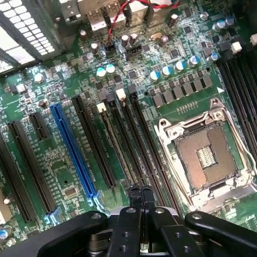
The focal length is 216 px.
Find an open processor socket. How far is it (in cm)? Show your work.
Pixel: (206, 156)
Edges: (192, 117), (223, 196)
Size in pixels = √((223 - 192)² + (196 - 117)²) = 85 px
True size ≈ 8.2 cm
Depth = focal length · true size / size in pixels = 216 · 8.2 / 85 = 20.8 cm
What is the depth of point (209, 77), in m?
0.211
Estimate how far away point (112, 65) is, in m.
0.196
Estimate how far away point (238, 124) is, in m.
0.215
